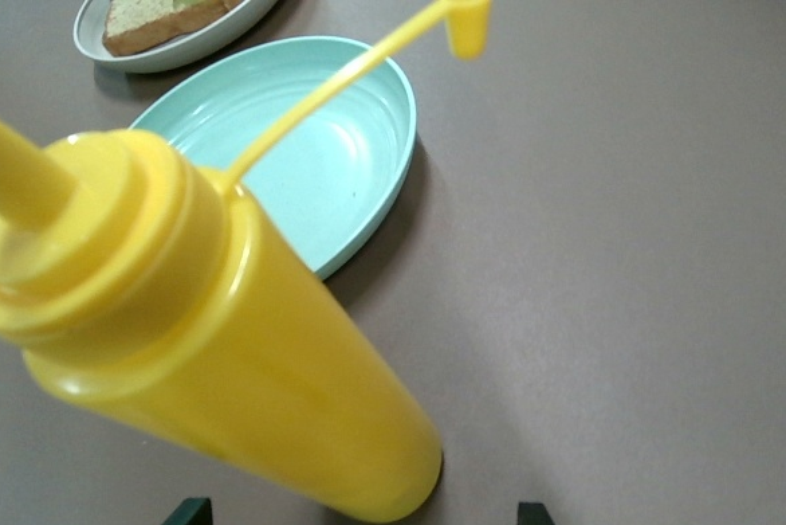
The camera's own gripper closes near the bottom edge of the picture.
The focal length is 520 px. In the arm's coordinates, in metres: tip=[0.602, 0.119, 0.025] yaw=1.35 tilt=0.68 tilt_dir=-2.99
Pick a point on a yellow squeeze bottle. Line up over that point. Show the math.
Yellow squeeze bottle: at (199, 322)
Going straight down, the gripper lands at: (370, 513)
Offset right in the image ≈ 0.012 m (as if seen from straight overhead; perspective puts the point's pixel left of the landing spot)
Offset up in the image ≈ 0.010 m
Image right, in the arm's axes = (cos(yaw), sin(yaw)) = (cos(1.35), sin(1.35)) = (0.219, 0.976)
Image up, in the arm's axes = (-sin(yaw), cos(yaw)) = (-0.976, 0.219)
Move = offset right × image right + offset up × image up = 0.012 × (0.219, 0.976) + 0.010 × (-0.976, 0.219) = (-0.007, 0.014) m
Target = tip + move = (0.602, 0.119) + (-0.007, 0.014) = (0.595, 0.133) m
Distance to move = √((-0.007)² + 0.014²) = 0.016 m
Lined up already (within 0.02 m)? 0.016 < 0.02, so yes
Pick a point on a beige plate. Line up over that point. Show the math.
Beige plate: at (175, 57)
Going straight down, the gripper lands at: (370, 513)
Offset right in the image ≈ -0.154 m
Offset up in the image ≈ 0.317 m
Image right, in the arm's axes = (cos(yaw), sin(yaw)) = (cos(1.35), sin(1.35)) = (0.219, 0.976)
Image up, in the arm's axes = (-sin(yaw), cos(yaw)) = (-0.976, 0.219)
Move = offset right × image right + offset up × image up = -0.154 × (0.219, 0.976) + 0.317 × (-0.976, 0.219) = (-0.343, -0.081) m
Target = tip + move = (0.602, 0.119) + (-0.343, -0.081) = (0.259, 0.038) m
Distance to move = √((-0.343)² + (-0.081)²) = 0.352 m
Lined up already (within 0.02 m)? 0.352 ≥ 0.02, so no
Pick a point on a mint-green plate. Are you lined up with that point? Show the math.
Mint-green plate: at (314, 155)
Going straight down, the gripper lands at: (370, 513)
Offset right in the image ≈ -0.044 m
Offset up in the image ≈ 0.197 m
Image right, in the arm's axes = (cos(yaw), sin(yaw)) = (cos(1.35), sin(1.35)) = (0.219, 0.976)
Image up, in the arm's axes = (-sin(yaw), cos(yaw)) = (-0.976, 0.219)
Move = offset right × image right + offset up × image up = -0.044 × (0.219, 0.976) + 0.197 × (-0.976, 0.219) = (-0.202, 0.000) m
Target = tip + move = (0.602, 0.119) + (-0.202, 0.000) = (0.400, 0.119) m
Distance to move = √((-0.202)² + 0.000²) = 0.202 m
Lined up (within 0.02 m)? 0.202 ≥ 0.02, so no
